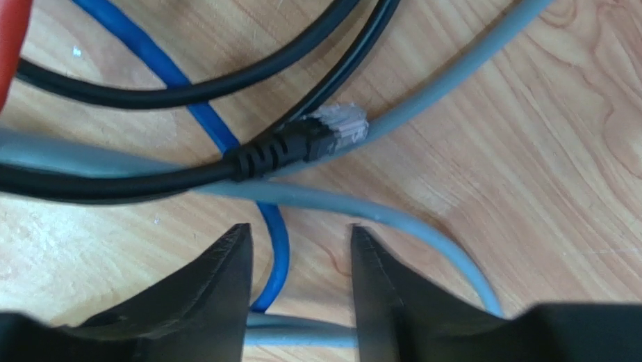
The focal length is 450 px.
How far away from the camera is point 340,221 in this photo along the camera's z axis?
17.0 cm

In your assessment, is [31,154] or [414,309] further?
[31,154]

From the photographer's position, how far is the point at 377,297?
0.09 metres

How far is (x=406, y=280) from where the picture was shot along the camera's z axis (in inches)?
3.72

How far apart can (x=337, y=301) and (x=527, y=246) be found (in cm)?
8.4

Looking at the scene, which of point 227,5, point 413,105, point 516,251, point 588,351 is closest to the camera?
point 588,351

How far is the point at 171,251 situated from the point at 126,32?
0.08 m

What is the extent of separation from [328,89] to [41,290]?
0.14 meters

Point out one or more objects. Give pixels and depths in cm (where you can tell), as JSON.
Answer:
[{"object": "blue cable", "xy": [278, 246]}, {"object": "black plug", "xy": [321, 134], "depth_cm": 13.0}]

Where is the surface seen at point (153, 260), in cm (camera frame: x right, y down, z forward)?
(-6.4, 3.0, 16.8)

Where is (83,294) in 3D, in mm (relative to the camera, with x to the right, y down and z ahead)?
(-95, 45, 173)

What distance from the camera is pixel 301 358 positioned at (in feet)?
0.71

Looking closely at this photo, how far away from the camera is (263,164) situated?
0.12m

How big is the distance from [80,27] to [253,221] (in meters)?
0.08

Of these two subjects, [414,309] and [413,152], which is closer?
[414,309]

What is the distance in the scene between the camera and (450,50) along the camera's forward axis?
13.7cm

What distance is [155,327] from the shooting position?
66 mm

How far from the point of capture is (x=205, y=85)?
126 millimetres
